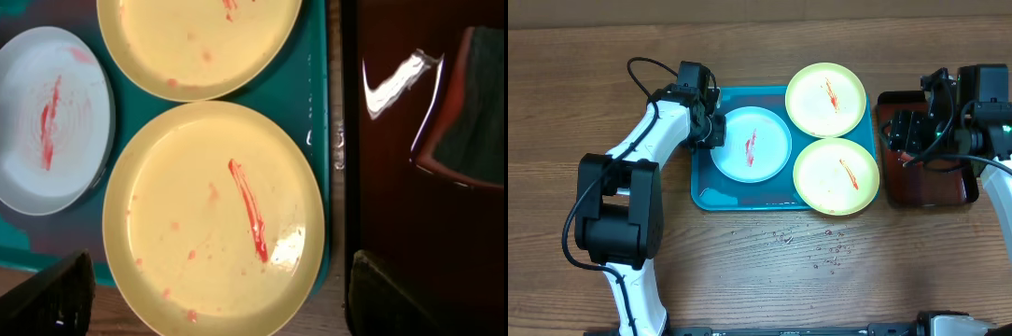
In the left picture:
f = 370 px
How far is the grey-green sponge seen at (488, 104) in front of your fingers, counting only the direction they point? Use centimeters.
The grey-green sponge seen at (488, 104): 15.1 cm.
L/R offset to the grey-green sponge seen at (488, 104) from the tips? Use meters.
0.173 m right or so.
